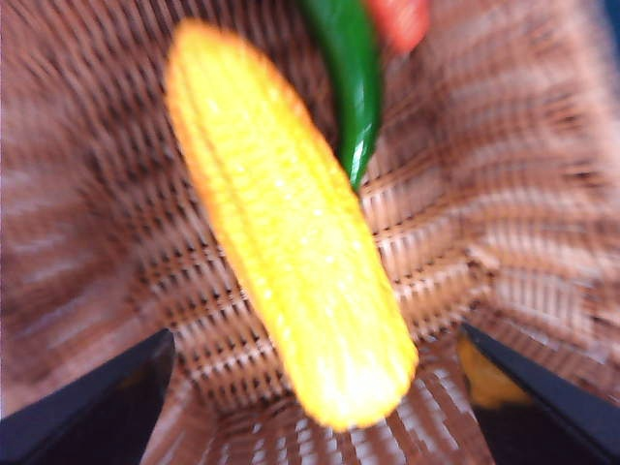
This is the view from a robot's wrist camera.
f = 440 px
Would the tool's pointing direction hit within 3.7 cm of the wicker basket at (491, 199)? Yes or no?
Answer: No.
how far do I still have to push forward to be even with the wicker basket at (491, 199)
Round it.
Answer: Approx. 5 cm.
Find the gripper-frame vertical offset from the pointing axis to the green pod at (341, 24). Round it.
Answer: Up by 8 cm.
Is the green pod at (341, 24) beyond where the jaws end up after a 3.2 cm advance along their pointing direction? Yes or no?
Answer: Yes.
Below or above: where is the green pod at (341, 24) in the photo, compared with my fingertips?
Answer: Above.
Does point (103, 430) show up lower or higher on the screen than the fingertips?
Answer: Lower.
